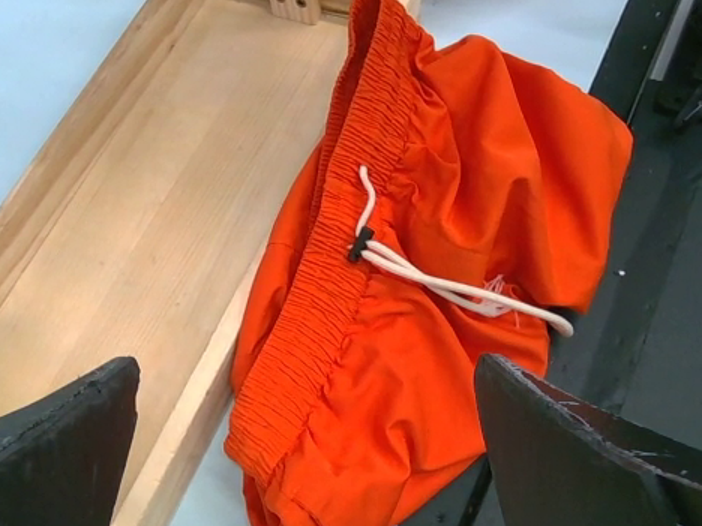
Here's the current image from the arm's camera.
If I rotate the picture 270 degrees clockwise, is the gripper above or below the white drawstring?

below

From the camera's view, which side of the gripper is the white drawstring on, left or right?

right

